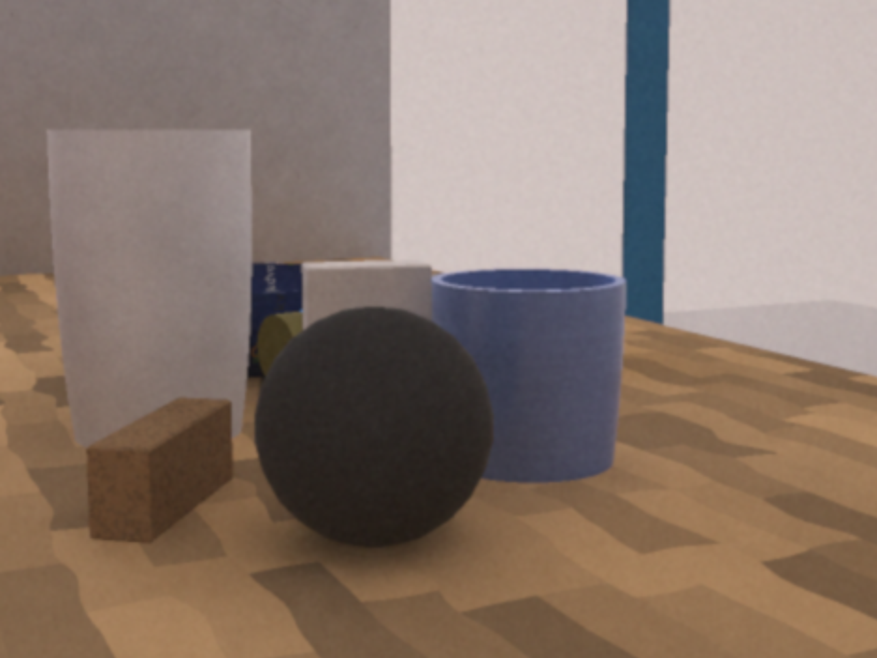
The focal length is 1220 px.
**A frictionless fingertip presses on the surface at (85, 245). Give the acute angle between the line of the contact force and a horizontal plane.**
About 1°.

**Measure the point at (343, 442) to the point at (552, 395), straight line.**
About 0.108 m.

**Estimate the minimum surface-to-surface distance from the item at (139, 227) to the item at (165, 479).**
About 0.030 m.

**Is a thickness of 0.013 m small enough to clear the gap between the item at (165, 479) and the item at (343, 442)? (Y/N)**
Y.

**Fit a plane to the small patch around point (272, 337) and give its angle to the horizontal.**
About 90°.

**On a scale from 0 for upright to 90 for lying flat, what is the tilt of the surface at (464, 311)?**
About 0°.

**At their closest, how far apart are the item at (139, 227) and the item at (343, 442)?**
About 0.085 m.

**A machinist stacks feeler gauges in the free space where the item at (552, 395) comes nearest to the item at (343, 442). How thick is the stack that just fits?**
About 0.034 m.

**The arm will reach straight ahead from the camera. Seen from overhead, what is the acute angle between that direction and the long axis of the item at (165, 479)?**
About 11°.

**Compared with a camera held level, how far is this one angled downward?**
About 9°.

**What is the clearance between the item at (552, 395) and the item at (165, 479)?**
About 0.071 m.

